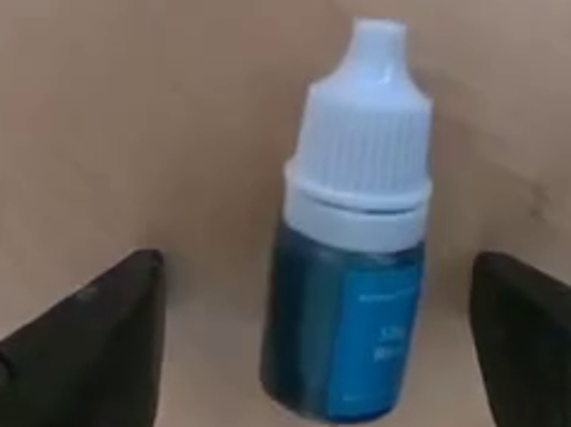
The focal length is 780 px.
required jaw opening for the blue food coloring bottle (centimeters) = 1.6
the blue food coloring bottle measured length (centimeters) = 4.9
